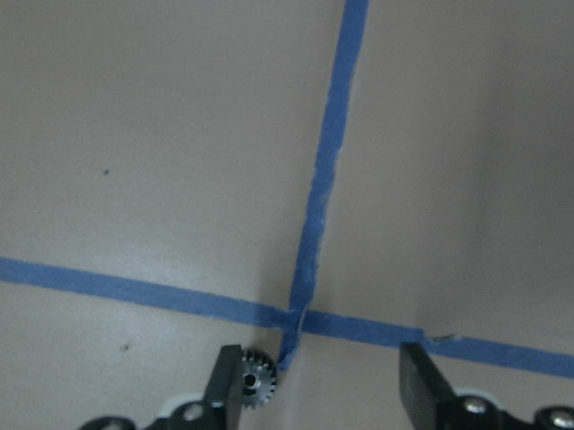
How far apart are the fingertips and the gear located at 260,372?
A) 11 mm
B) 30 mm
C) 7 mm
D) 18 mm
B)
